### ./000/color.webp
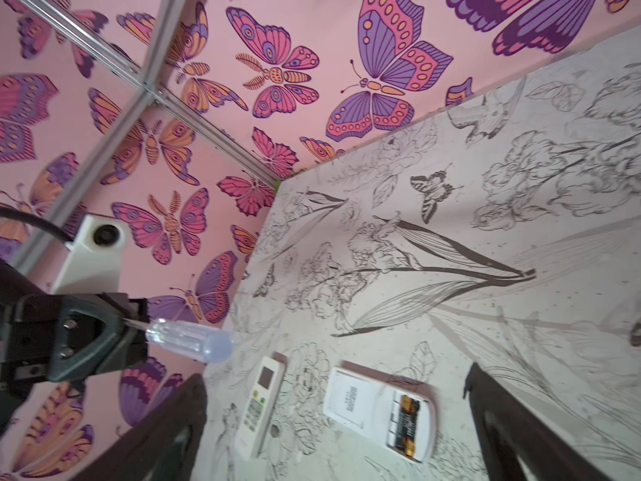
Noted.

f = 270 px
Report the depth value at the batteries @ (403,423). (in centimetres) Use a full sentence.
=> Looking through the camera, the batteries @ (403,423) are about 27.3 centimetres away.
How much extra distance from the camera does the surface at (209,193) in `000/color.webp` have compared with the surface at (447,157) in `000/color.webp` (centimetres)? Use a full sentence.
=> The distance from the camera to the surface at (209,193) in `000/color.webp` minus the distance to the surface at (447,157) in `000/color.webp` comes out to 37.9 centimetres.
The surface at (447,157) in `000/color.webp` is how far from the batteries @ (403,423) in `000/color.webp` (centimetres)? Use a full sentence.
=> The batteries @ (403,423) in `000/color.webp` and the surface at (447,157) in `000/color.webp` sit about 33.4 centimetres from each other.
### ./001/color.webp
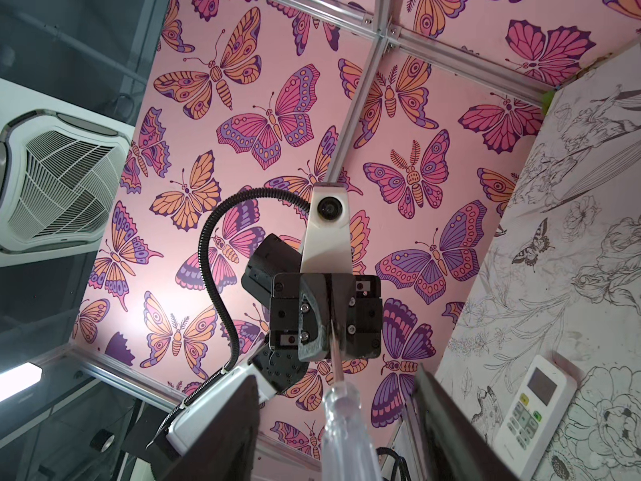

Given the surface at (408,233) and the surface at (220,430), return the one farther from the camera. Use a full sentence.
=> Between the surface at (220,430) and the surface at (408,233), the one that lies farther from the camera is the surface at (408,233).
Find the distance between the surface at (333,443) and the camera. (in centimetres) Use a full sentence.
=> From the viewpoint of this photo, the surface at (333,443) is 8.2 centimetres away.
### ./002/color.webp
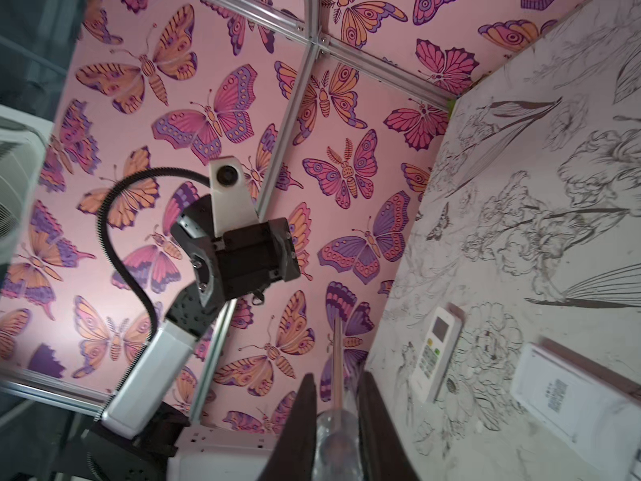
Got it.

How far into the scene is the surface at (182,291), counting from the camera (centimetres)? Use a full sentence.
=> The depth of the surface at (182,291) is 37.3 centimetres.
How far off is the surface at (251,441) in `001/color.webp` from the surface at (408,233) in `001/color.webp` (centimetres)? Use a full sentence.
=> The direct distance between the surface at (408,233) in `001/color.webp` and the surface at (251,441) in `001/color.webp` works out to 62.3 centimetres.
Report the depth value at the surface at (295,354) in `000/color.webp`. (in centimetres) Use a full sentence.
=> The surface at (295,354) in `000/color.webp` has a depth from the camera of 45.9 centimetres.
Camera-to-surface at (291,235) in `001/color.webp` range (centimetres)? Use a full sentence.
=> The depth of the surface at (291,235) in `001/color.webp` is 70.6 centimetres.
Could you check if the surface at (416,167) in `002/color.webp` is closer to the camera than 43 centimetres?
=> no
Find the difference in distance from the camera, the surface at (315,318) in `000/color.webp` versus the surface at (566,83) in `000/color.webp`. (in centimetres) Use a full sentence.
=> The extra depth of the surface at (315,318) in `000/color.webp` over the surface at (566,83) in `000/color.webp` is 15.3 centimetres.
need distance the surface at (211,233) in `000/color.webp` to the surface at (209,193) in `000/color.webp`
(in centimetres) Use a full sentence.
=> The estimated distance from the surface at (209,193) in `000/color.webp` to the surface at (211,233) in `000/color.webp` is 10.4 centimetres.
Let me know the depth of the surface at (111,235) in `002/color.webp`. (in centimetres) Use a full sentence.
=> The surface at (111,235) in `002/color.webp` has a depth from the camera of 73.4 centimetres.
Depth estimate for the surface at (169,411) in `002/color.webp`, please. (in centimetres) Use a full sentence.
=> In camera coordinates, the surface at (169,411) in `002/color.webp` has a depth of 47.6 centimetres.
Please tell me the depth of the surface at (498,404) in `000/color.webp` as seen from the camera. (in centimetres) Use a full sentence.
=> The range from the camera to the surface at (498,404) in `000/color.webp` is 7.6 centimetres.
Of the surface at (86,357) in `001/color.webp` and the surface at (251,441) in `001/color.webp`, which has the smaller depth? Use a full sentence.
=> Between the surface at (251,441) in `001/color.webp` and the surface at (86,357) in `001/color.webp`, the nearer to the camera turns out to be the surface at (251,441) in `001/color.webp`.
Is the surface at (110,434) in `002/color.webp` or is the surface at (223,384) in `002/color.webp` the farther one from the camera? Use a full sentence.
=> Depth comparison of the surface at (110,434) in `002/color.webp` and the surface at (223,384) in `002/color.webp`: the farther is the surface at (223,384) in `002/color.webp`.
